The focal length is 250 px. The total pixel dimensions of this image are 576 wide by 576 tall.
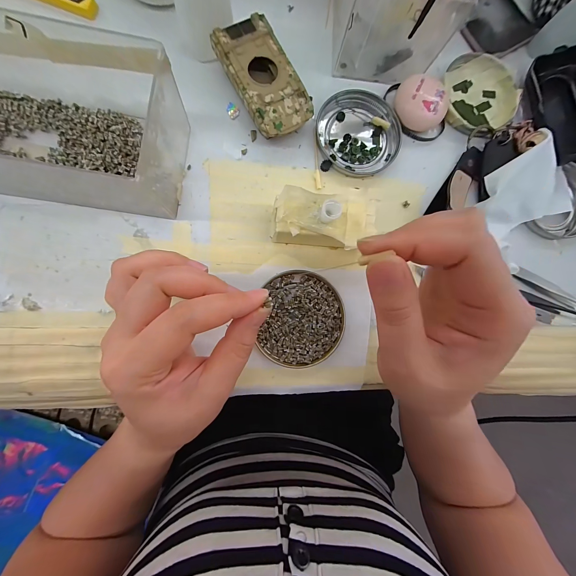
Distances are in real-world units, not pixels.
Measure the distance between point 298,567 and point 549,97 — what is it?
0.488 meters

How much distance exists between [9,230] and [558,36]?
52.2 centimetres

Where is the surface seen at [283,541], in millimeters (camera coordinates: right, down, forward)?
(-3, 172, 170)

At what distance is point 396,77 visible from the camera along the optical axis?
246 mm

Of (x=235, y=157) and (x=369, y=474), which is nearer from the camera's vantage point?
(x=235, y=157)

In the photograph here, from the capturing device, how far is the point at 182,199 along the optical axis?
0.216 metres

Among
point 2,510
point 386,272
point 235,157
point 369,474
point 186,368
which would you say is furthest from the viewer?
point 2,510

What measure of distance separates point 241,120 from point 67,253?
0.186m

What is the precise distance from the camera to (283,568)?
15.8 cm

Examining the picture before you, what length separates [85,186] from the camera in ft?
0.651

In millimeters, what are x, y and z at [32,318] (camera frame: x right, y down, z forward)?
(-200, 24, 196)

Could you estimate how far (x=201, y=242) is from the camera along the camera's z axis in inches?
8.44

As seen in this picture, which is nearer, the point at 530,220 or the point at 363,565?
the point at 363,565

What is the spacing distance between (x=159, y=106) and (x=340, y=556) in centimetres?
31.3

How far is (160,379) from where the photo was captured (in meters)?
0.127

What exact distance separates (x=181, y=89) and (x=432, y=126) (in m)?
0.232

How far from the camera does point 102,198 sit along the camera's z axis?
201 mm

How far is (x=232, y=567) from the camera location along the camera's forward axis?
0.515 feet

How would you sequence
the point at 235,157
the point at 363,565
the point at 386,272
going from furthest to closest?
the point at 235,157, the point at 363,565, the point at 386,272

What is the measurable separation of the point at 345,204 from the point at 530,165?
0.597 ft

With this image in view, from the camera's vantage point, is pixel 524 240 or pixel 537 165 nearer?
pixel 537 165

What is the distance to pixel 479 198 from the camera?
24.2 centimetres

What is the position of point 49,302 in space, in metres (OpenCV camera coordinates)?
(-0.190, 0.012, 0.201)
